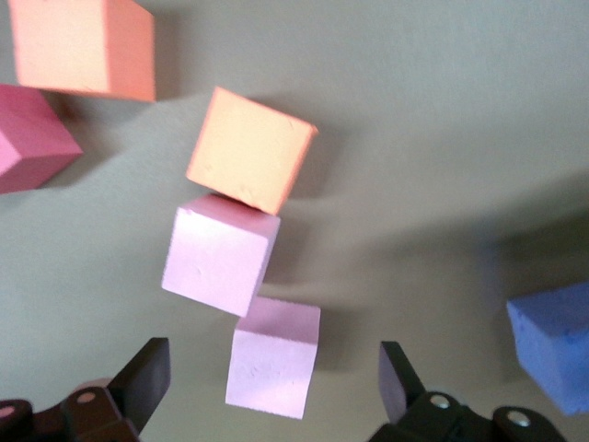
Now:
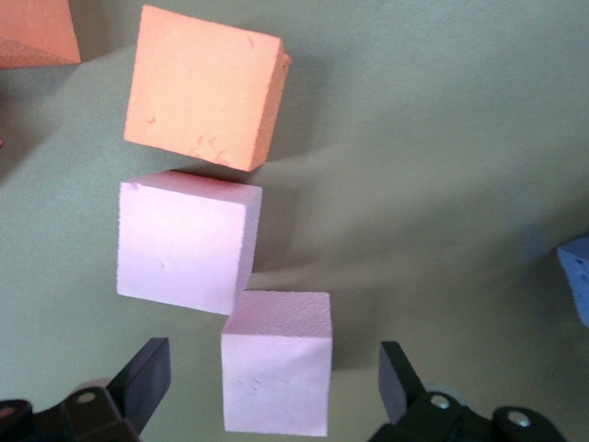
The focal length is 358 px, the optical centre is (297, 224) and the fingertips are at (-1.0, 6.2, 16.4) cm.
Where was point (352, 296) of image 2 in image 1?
[339, 314]
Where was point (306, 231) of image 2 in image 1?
[311, 257]
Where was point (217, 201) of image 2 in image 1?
[247, 232]
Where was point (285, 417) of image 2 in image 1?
[273, 399]
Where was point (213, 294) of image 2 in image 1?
[233, 299]
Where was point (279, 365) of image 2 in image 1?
[275, 359]
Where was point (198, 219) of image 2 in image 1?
[231, 243]
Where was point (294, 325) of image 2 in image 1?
[290, 330]
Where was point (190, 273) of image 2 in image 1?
[219, 282]
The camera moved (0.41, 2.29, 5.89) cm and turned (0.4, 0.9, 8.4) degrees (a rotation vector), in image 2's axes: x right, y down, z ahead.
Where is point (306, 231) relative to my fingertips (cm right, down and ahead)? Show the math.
Same point in image 1: (311, 257)
Lens distortion: small
Without the rotation = (311, 257) rotated by (-0.4, -0.9, -8.4) degrees = (310, 258)
Shift in y = 258 − 231 = 27 px
Pixels from centre = 258 − 224 = 34 px
Depth = (focal length × move down − pixels from centre × move ahead) ÷ shift = (358 × 2.29 − 34 × 5.89) ÷ 27 = (819.82 − 200.26) ÷ 27 = 619.56 ÷ 27 = 22.9 cm
Right of the camera = (x − centre x) × depth ÷ focal length = (306 − 297) × 22.9 ÷ 358 = 0.6 cm
Down from the camera = (y − centre y) × depth ÷ focal length = (231 − 224) × 22.9 ÷ 358 = 0.4 cm
Offset = (right, down, depth) − fingertips = (0.6, 0.4, 22.9) − (-1.0, 6.2, 16.4) = (1.6, -5.8, 6.5) cm
Between the fingers? no
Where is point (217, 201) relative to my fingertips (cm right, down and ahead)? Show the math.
Same point in image 1: (247, 232)
Lens distortion: small
Without the rotation = (247, 232) rotated by (-0.4, -0.9, -8.4) degrees = (243, 242)
Shift in y = 242 − 201 = 41 px
Pixels from centre = 242 − 224 = 18 px
Depth = (focal length × move down − pixels from centre × move ahead) ÷ shift = (358 × 2.29 − 18 × 5.89) ÷ 41 = (819.82 − 106.02) ÷ 41 = 713.8 ÷ 41 = 17.4 cm
Right of the camera = (x − centre x) × depth ÷ focal length = (217 − 297) × 17.4 ÷ 358 = -3.9 cm
Down from the camera = (y − centre y) × depth ÷ focal length = (201 − 224) × 17.4 ÷ 358 = -1.1 cm
Offset = (right, down, depth) − fingertips = (-3.9, -1.1, 17.4) − (-1.0, 6.2, 16.4) = (-2.9, -7.3, 1.0) cm
Between the fingers? no
